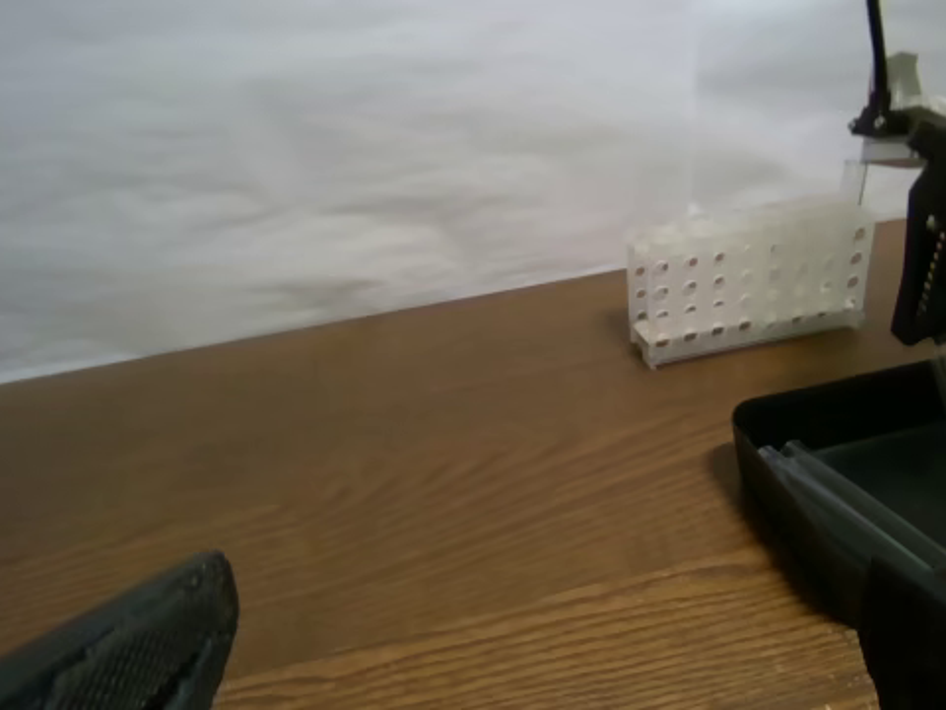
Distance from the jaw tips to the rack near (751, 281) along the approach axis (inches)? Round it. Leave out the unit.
15

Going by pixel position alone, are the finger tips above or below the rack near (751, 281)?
below

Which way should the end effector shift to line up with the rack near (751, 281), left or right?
right

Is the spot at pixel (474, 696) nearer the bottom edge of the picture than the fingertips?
yes

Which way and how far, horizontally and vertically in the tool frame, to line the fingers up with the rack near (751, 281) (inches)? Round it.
5 to the right and 4 down

